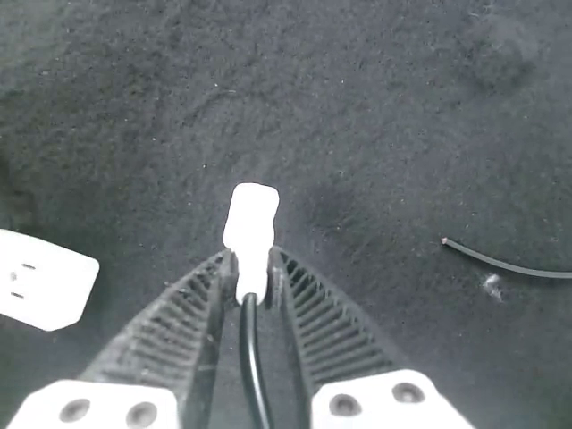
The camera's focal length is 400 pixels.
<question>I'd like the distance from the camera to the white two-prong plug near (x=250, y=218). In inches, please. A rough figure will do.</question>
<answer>5 in.</answer>
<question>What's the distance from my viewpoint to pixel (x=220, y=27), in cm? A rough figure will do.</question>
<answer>19 cm.</answer>
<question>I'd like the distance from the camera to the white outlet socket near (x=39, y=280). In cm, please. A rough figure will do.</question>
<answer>16 cm.</answer>
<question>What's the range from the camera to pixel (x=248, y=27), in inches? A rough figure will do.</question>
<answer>7 in.</answer>
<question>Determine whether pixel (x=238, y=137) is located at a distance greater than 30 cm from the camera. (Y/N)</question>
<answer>N.</answer>
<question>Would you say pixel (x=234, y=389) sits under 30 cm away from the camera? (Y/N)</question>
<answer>Y.</answer>
